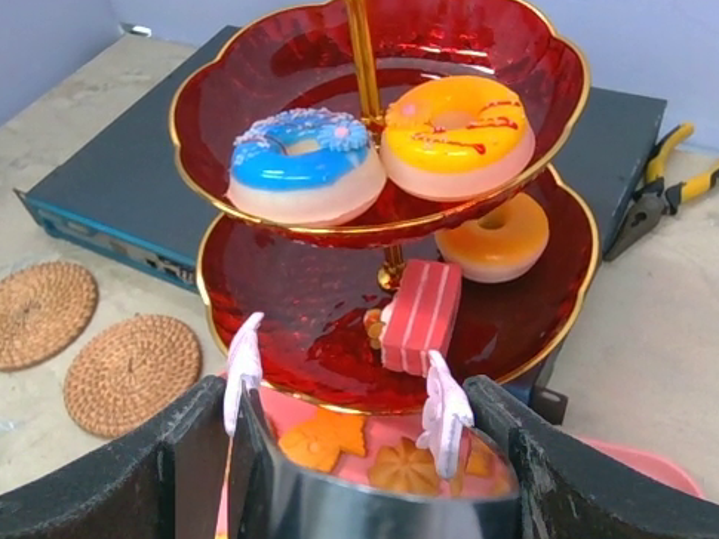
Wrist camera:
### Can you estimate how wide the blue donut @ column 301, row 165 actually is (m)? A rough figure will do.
0.07 m

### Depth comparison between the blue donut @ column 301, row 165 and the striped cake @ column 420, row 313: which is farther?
The striped cake

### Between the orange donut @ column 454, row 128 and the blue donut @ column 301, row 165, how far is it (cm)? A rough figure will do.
7 cm

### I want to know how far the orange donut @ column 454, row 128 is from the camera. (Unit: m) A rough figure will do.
0.28 m

